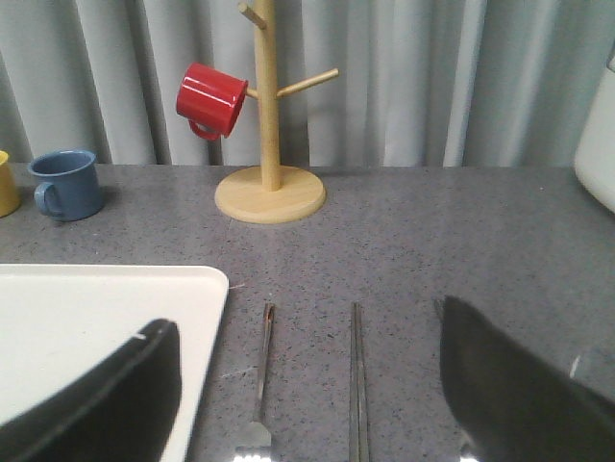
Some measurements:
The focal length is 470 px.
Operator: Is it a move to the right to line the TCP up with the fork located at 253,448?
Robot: No.
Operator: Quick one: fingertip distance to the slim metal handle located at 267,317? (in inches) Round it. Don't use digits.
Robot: Thirteen inches.
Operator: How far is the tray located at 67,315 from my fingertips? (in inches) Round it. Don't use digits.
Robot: Sixteen inches.
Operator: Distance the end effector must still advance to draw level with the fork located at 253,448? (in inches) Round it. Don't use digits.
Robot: Six inches.
